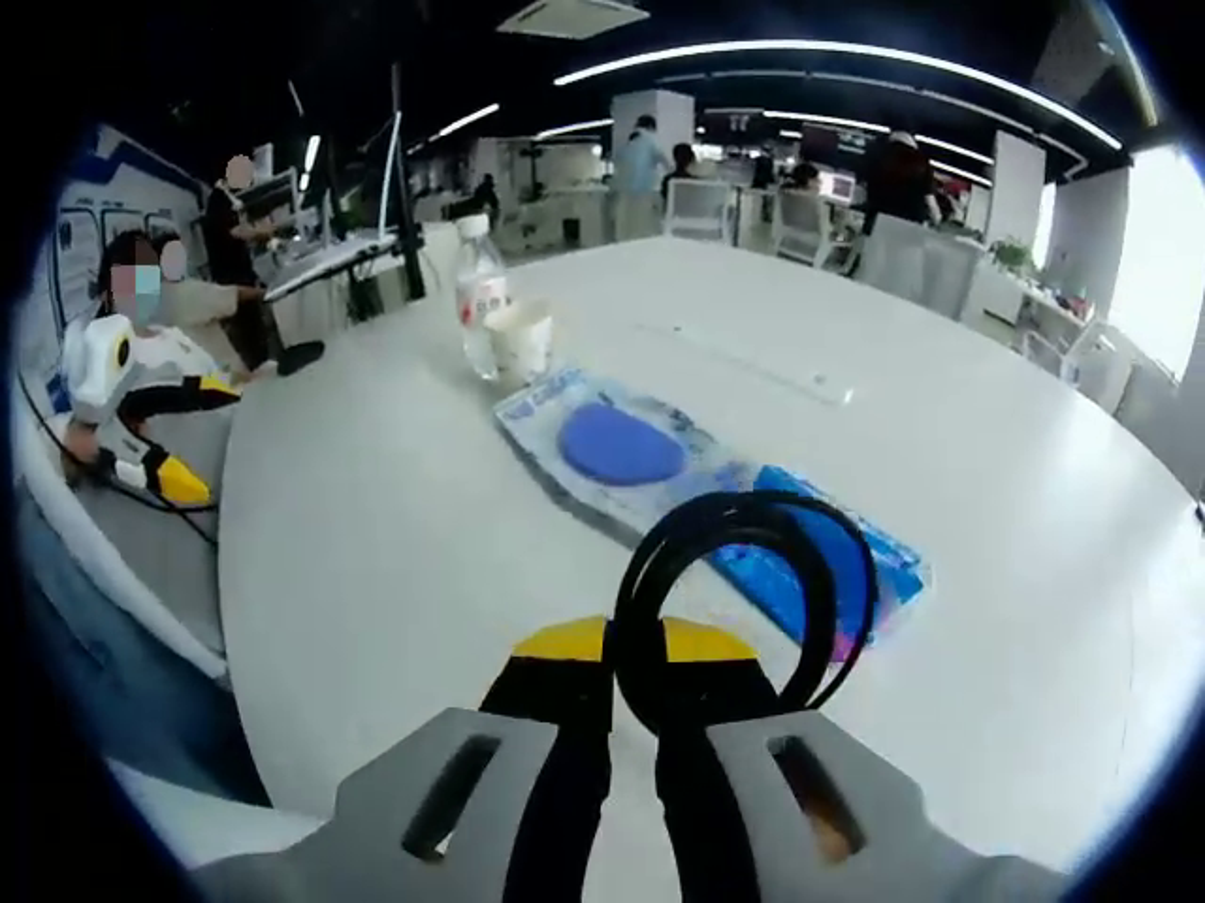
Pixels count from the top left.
If the thin white strip @ (599, 123) and the paper cup @ (533, 339) were towed in a line straight toward the camera, would the paper cup @ (533, 339) be in front? Answer: Yes.
A rope from the camera is just long enough to reach the paper cup @ (533, 339). Would it reach the thin white strip @ (599, 123) too? Answer: No.
